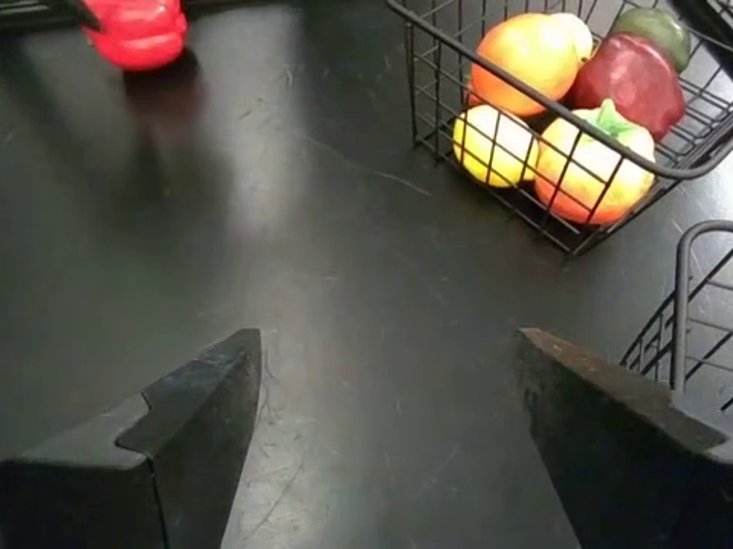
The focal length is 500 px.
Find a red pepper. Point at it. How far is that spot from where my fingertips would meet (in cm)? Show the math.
Where the fingertips would meet: at (401, 358), depth ≈ 10.9 cm
Red pepper: at (138, 31), depth ≈ 42.7 cm
Ahead = object depth - fingertip depth = 42.7 - 10.9 = 31.8 cm
Right of the fingertips ≈ -19.5 cm
Down from the fingertips ≈ -22.7 cm
Straight-line distance = √(ahead² + right² + down²) = √(31.8² + (-19.5)² + (-22.7)²) = 43.7 cm
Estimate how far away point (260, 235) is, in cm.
37.2
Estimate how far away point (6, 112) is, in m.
0.452
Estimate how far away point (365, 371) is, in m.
0.316
